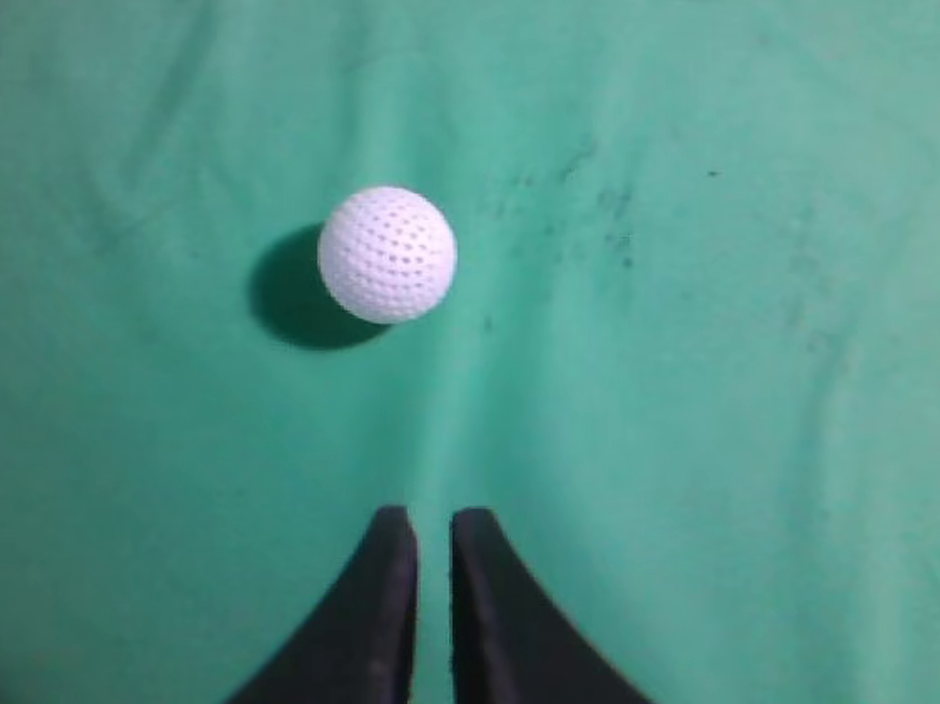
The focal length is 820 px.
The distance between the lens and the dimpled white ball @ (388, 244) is 8.8in.
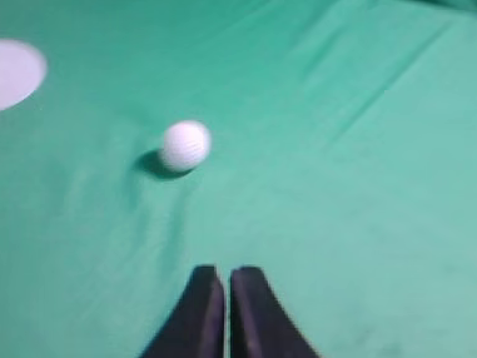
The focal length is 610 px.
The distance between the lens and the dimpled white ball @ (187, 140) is 19.7in.
